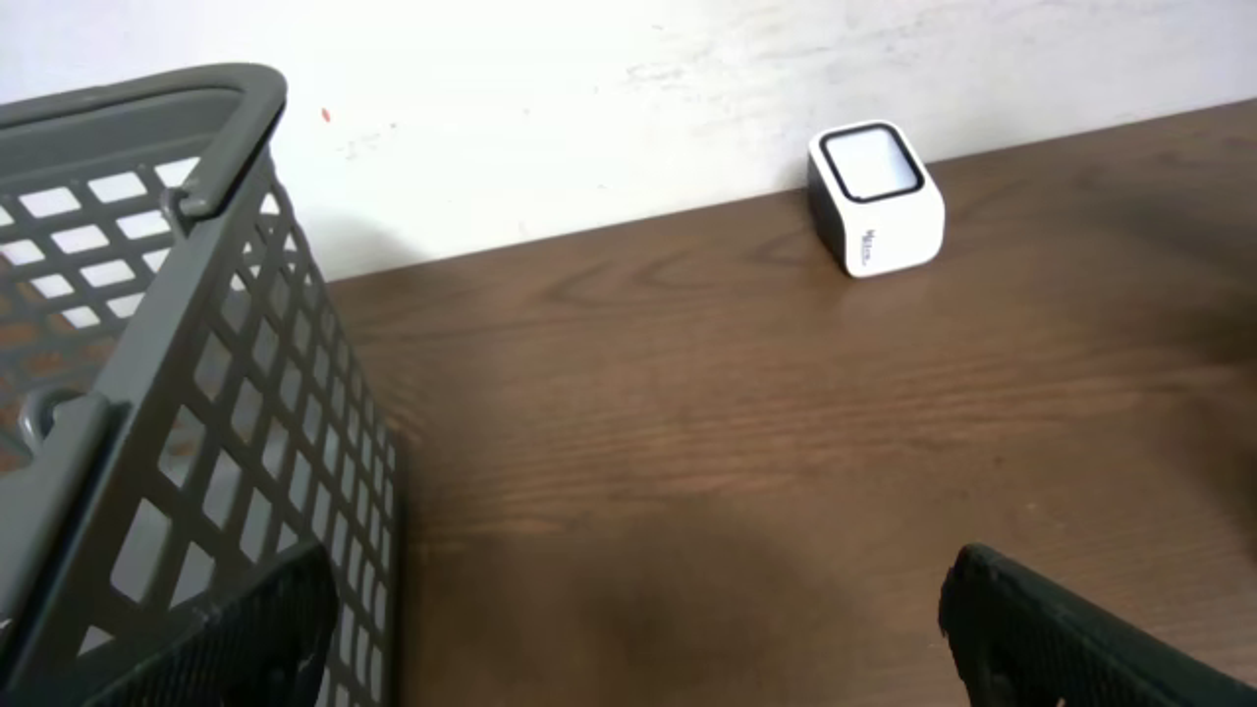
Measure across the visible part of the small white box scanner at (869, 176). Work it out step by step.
Physical size ≈ 13.5 cm
Opposite edges: (857, 125), (893, 270)
Size in the image = √((893 − 857)² + (270 − 125)²) = 149 px
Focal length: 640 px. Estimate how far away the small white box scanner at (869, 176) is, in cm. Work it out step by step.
Distance from the camera = focal length × physical size / size in the image = 640 × 13.5 / 149 = 58.0 cm
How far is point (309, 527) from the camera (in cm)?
27.1
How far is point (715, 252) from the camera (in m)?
0.616
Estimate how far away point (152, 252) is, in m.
0.369
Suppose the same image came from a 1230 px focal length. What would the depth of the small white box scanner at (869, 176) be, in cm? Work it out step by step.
Distance from the camera = focal length × physical size / size in the image = 1230 × 13.5 / 149 = 111.4 cm
